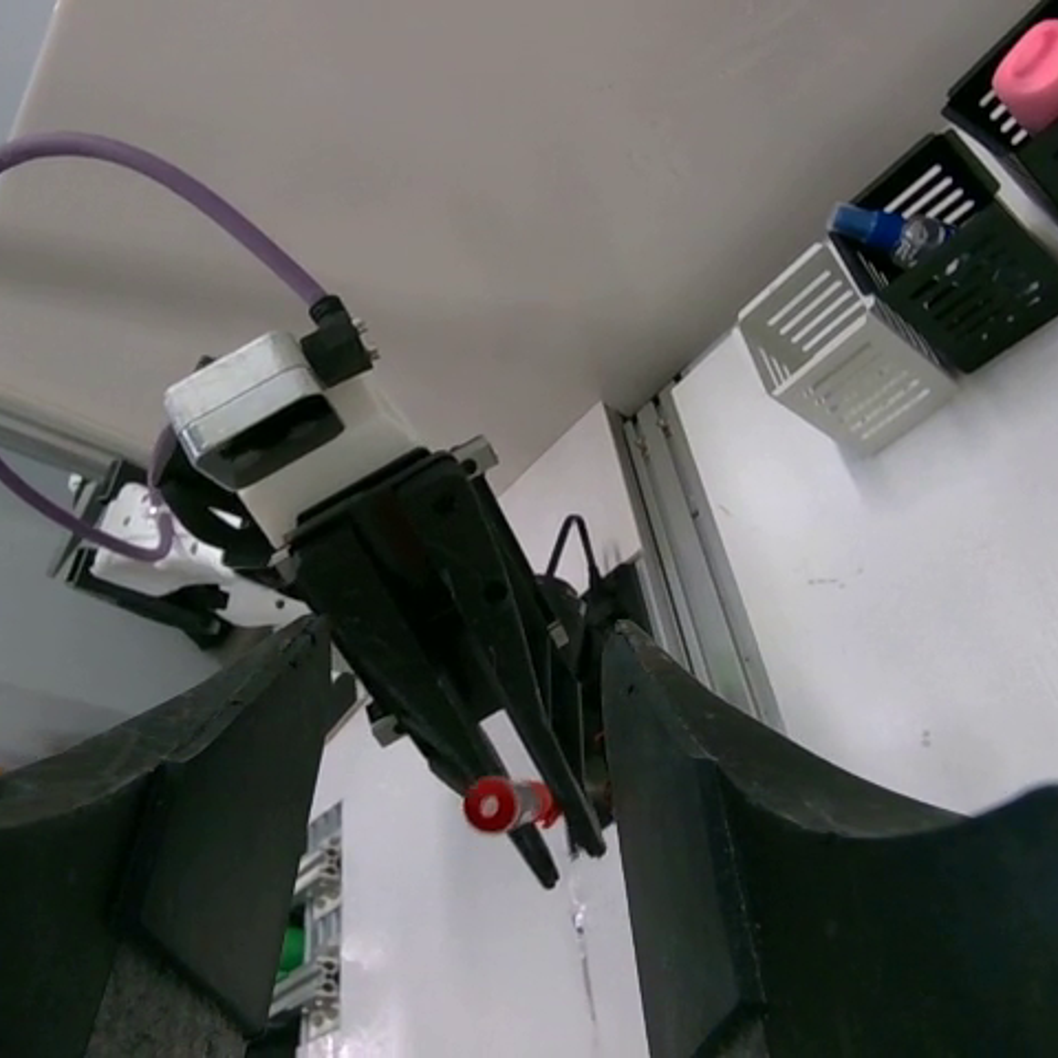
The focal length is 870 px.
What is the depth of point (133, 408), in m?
0.793
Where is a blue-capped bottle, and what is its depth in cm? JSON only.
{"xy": [907, 236], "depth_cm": 51.3}
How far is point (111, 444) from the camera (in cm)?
81.8
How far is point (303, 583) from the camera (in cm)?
26.5
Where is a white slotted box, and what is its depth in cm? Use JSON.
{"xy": [834, 358], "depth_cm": 51.1}
